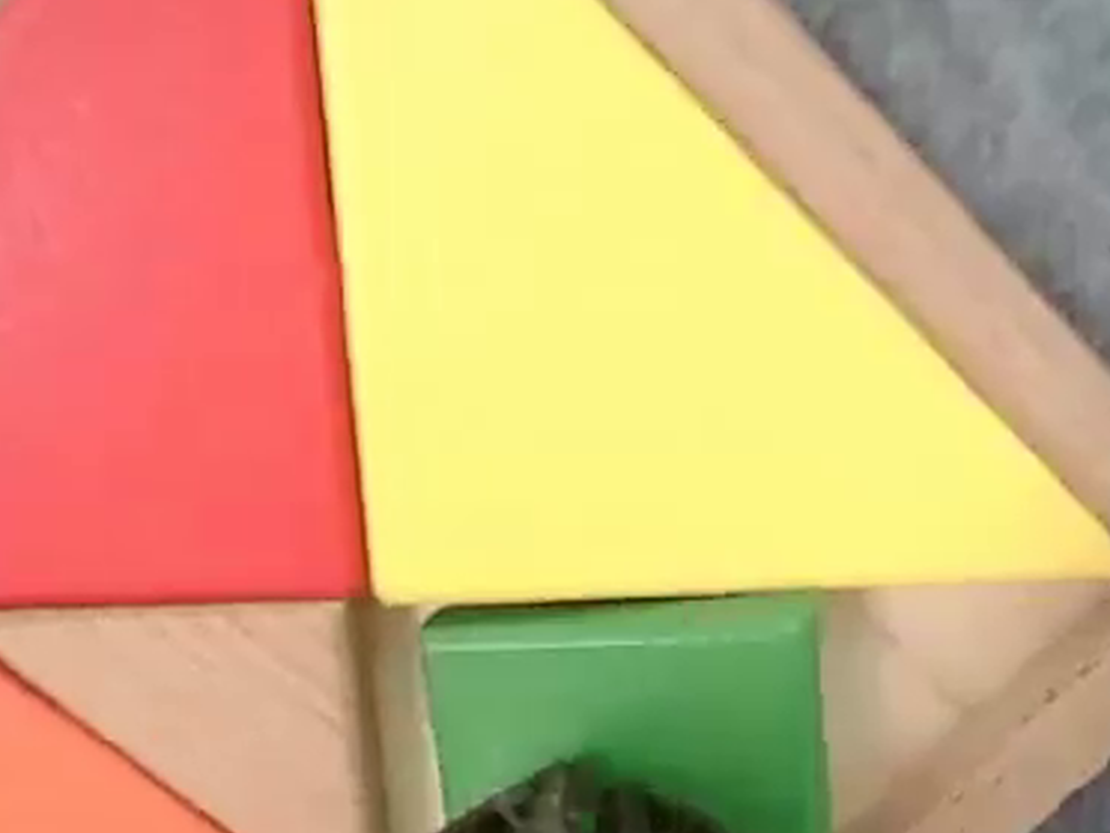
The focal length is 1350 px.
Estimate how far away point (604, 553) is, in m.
0.120
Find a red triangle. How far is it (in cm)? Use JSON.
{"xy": [52, 374], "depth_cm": 11.1}
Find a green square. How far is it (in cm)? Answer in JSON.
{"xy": [687, 700], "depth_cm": 12.2}
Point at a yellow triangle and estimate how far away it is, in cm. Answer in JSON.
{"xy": [634, 386], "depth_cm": 11.6}
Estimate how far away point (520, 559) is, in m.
0.120
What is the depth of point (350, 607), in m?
0.122
